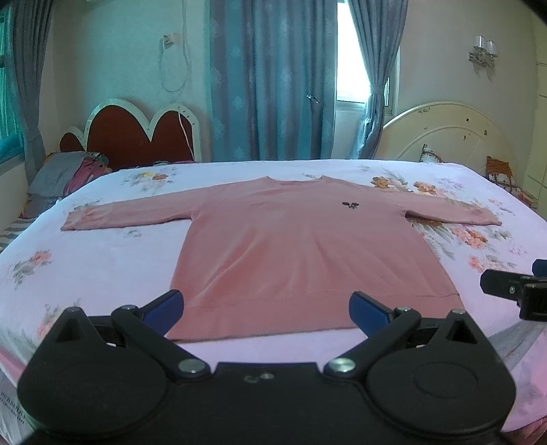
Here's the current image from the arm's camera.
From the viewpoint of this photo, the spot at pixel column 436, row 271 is 0.38 meters away.
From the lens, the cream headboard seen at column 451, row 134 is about 1.60 meters away.
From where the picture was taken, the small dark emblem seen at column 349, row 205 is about 0.63 meters away.
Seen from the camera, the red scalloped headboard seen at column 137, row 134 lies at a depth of 1.68 meters.
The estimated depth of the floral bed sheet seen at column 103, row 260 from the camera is 0.39 meters.
